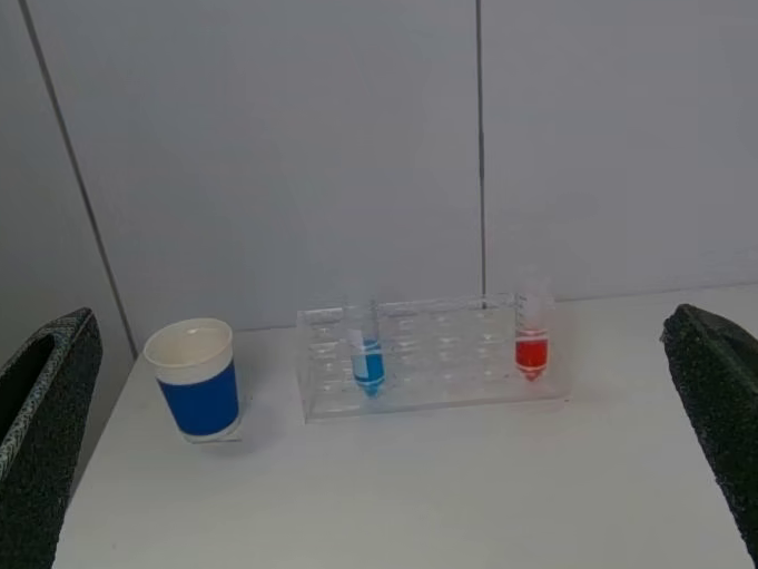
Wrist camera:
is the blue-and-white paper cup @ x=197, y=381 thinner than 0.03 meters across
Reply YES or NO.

NO

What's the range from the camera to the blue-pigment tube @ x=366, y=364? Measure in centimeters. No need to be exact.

66 centimeters

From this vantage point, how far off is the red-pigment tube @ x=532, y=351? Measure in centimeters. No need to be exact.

63 centimeters

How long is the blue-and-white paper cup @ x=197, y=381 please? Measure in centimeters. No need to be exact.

11 centimeters

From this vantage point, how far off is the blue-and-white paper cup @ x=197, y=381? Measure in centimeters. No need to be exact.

62 centimeters

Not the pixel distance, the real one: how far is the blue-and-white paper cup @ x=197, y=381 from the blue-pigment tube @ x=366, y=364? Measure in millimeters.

154 millimeters

